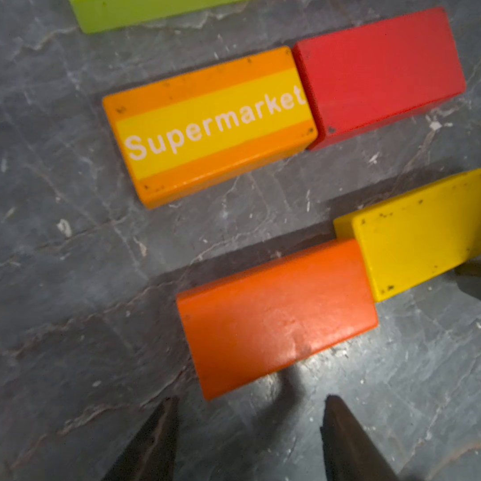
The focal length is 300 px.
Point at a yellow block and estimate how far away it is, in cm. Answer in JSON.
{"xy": [421, 230], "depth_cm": 10.5}
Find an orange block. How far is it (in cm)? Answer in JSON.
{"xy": [276, 316], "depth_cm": 9.0}
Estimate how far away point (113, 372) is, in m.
0.093
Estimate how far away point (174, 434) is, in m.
0.084
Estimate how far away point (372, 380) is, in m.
0.115
